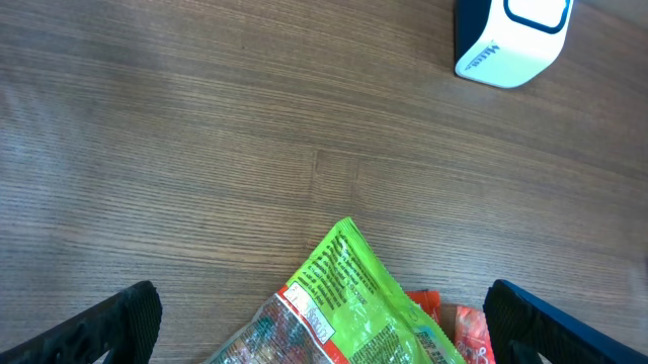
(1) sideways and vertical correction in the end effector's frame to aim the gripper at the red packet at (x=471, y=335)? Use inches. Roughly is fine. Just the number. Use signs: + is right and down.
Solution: (5, 6)
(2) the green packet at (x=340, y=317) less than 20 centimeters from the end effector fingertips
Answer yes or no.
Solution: yes
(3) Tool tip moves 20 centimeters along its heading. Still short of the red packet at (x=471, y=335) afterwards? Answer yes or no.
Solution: no
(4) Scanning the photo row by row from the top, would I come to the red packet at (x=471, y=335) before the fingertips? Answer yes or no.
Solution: no
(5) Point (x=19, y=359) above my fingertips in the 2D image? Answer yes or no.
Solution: no
